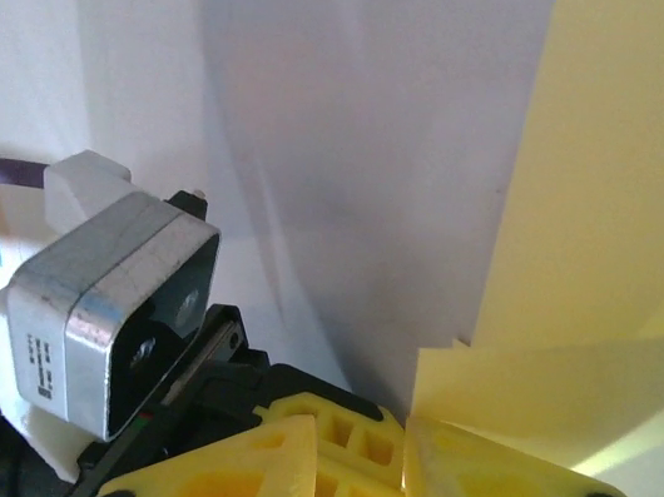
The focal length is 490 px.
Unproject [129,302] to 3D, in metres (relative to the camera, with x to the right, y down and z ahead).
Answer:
(-0.039, 0.010, 0.096)

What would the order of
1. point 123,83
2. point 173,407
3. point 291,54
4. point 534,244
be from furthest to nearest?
point 123,83, point 291,54, point 173,407, point 534,244

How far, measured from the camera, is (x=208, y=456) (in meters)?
0.074

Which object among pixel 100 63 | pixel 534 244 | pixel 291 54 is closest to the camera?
pixel 534 244

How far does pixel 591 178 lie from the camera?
0.097 m

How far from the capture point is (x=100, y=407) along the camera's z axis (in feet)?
0.346

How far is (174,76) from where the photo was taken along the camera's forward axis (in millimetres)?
332

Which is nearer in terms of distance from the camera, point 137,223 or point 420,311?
point 137,223

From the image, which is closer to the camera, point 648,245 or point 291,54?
point 648,245

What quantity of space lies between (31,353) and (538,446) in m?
0.116

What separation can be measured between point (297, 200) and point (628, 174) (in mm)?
135

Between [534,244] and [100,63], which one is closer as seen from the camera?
[534,244]

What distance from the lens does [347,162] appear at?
6.70 inches

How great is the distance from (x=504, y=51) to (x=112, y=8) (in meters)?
0.473

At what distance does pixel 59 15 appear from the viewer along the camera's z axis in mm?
550

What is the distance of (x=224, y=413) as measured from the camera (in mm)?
144

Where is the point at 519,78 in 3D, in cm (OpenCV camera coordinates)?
(4.2, -3.8, 10.8)

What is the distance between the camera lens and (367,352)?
0.175m

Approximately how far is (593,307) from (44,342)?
4.41 inches

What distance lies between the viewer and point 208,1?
261mm

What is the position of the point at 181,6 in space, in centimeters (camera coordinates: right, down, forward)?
(-9.0, -14.5, 30.1)

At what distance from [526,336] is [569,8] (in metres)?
0.071

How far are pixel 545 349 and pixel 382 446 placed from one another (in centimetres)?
6.0
